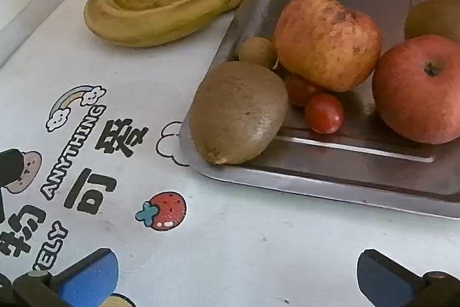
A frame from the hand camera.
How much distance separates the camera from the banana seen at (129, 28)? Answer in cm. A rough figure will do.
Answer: roughly 29 centimetres
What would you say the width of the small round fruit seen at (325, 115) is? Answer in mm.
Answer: roughly 26 millimetres
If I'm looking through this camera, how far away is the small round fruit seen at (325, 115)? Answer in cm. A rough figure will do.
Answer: roughly 22 centimetres
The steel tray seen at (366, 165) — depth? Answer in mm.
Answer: roughly 218 millimetres
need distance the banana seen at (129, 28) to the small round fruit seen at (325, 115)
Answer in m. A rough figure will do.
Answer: roughly 0.18 metres
